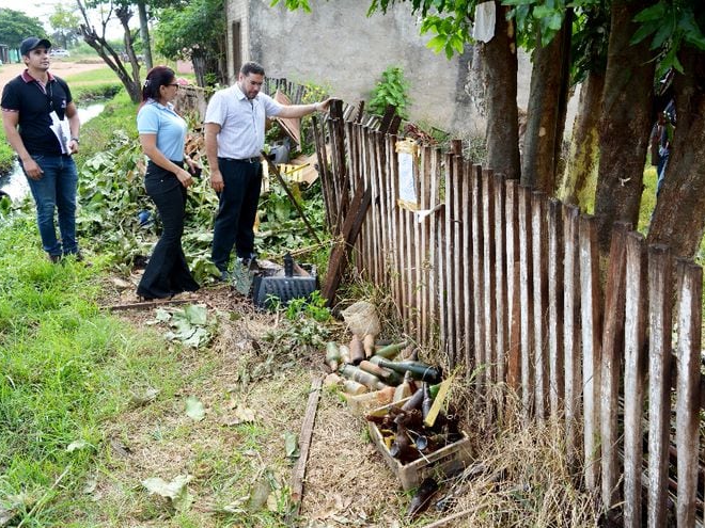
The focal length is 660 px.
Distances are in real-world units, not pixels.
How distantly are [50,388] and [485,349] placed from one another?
2.71 m

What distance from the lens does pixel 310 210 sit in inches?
297

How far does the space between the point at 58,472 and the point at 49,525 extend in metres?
0.39

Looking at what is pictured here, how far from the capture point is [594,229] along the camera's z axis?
258 centimetres

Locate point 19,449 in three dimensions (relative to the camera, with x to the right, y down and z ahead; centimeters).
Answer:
(-185, 103, 366)

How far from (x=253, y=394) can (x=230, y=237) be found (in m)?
2.08

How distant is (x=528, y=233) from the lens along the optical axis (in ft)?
9.83

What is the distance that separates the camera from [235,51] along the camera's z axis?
1637 cm

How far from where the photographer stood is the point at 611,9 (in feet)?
11.3

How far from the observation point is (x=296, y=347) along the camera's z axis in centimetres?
471

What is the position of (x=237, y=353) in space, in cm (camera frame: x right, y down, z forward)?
(-82, 64, 469)

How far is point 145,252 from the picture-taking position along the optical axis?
259 inches

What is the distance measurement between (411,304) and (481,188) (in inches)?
54.6

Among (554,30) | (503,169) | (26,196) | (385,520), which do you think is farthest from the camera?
(26,196)

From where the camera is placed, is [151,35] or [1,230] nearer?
[1,230]

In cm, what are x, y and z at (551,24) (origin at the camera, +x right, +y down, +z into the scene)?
(72, -87, 238)

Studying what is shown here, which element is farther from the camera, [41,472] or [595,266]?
[41,472]

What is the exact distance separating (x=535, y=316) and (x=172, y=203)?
343 centimetres

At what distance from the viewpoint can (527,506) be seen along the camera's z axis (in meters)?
2.91

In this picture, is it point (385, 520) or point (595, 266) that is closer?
point (595, 266)

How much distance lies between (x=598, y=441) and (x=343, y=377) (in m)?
1.89

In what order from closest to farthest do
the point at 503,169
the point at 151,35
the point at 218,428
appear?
the point at 218,428 → the point at 503,169 → the point at 151,35

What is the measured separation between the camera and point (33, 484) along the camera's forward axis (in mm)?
3372
